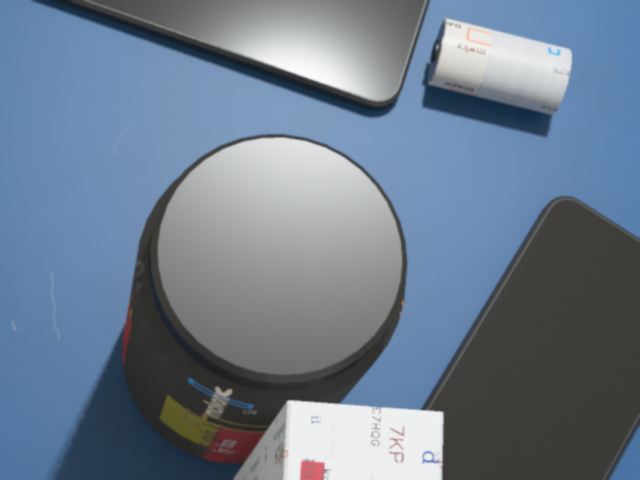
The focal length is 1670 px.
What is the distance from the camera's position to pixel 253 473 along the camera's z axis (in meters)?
0.490

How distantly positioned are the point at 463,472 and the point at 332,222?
15.3cm

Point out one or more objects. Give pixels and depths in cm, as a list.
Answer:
- jar [259,291]: 47.5 cm

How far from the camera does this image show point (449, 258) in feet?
2.066

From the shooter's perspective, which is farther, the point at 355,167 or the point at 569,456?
the point at 569,456

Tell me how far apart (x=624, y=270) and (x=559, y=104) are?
0.222ft

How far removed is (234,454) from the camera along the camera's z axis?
56.9cm

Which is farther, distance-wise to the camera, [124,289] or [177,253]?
[124,289]

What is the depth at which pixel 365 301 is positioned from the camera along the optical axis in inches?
18.84

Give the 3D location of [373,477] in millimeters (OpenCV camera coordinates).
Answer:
(14, 60, 420)

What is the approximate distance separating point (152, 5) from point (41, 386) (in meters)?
0.151

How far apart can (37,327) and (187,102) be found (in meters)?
0.104

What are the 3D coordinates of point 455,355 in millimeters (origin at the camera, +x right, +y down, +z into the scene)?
(50, 42, 612)

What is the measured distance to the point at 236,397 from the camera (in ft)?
1.590

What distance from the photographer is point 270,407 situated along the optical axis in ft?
1.600

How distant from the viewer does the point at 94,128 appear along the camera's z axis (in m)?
0.623

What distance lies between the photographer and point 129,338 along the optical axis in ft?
1.790
